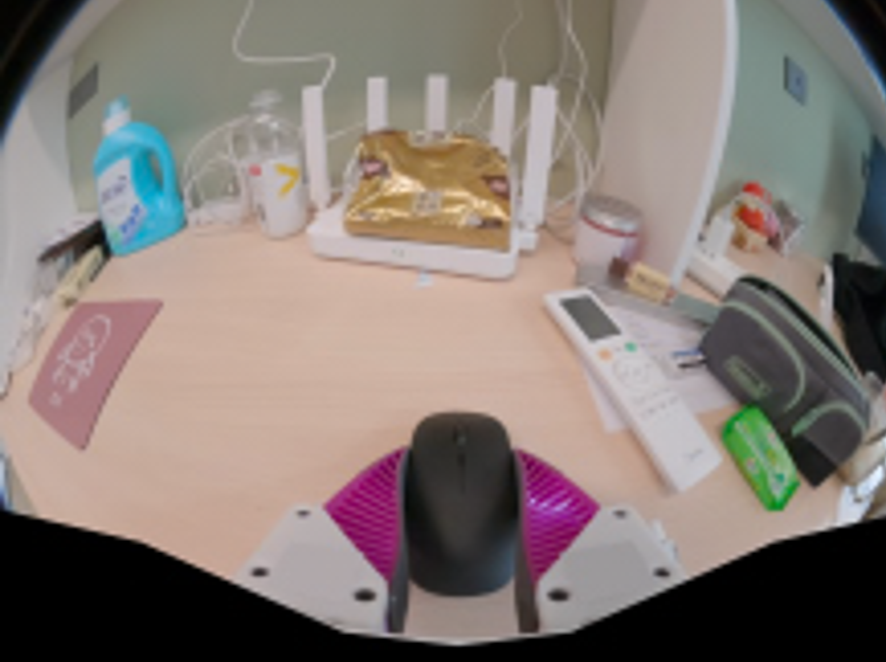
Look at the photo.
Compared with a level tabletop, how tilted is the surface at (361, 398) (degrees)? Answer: 0°.
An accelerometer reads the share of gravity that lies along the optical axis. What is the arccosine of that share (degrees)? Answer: 47°.
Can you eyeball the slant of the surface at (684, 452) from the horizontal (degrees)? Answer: 3°.
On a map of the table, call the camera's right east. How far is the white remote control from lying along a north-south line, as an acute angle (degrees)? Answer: 20°.
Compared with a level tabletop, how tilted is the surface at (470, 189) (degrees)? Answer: 62°.
